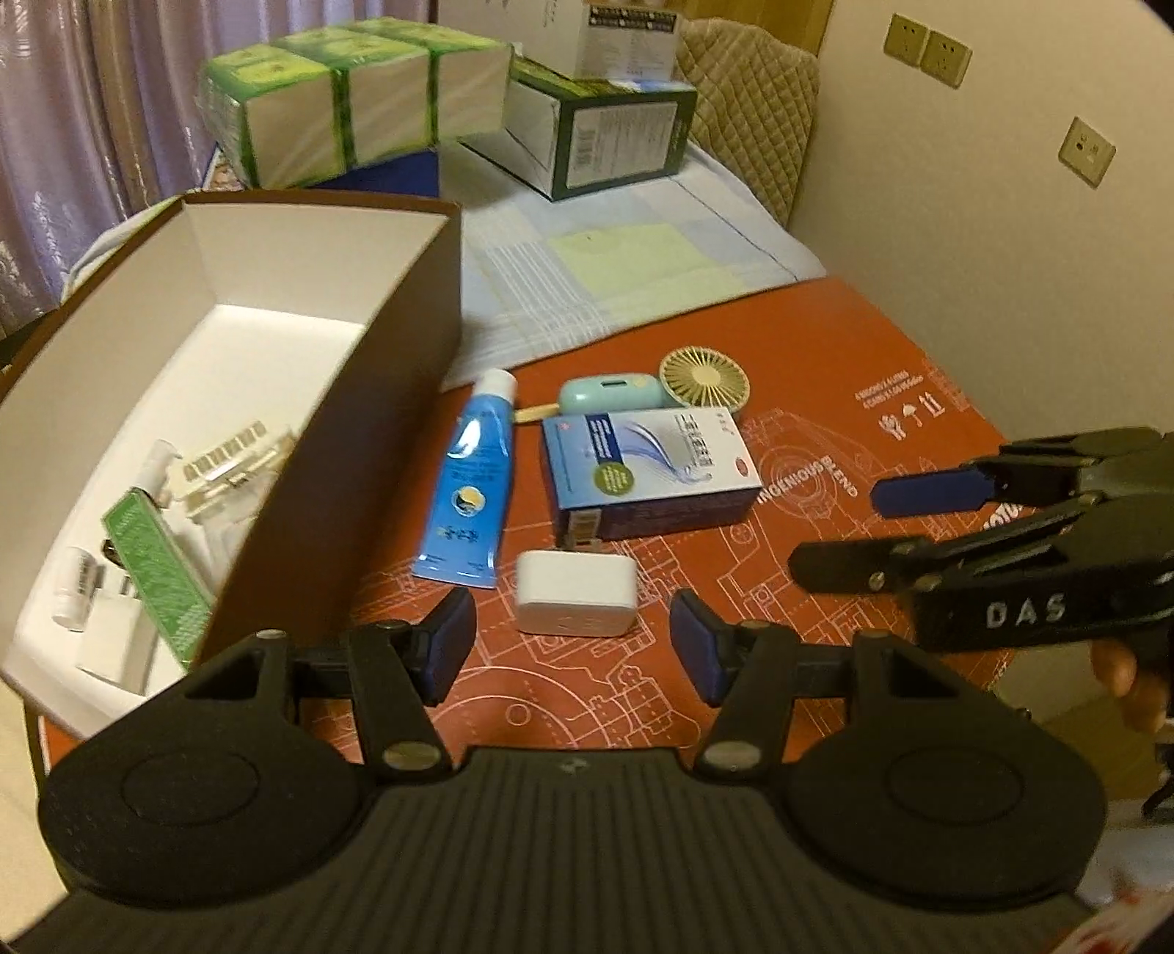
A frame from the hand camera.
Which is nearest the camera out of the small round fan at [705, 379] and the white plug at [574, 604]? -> the white plug
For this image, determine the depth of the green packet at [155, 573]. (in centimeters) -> 20.4 centimeters
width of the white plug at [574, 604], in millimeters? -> 57 millimeters
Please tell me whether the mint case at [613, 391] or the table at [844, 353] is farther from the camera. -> the table
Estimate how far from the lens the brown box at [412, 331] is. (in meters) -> 0.285 meters
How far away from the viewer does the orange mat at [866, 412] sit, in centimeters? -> 40.9 centimeters
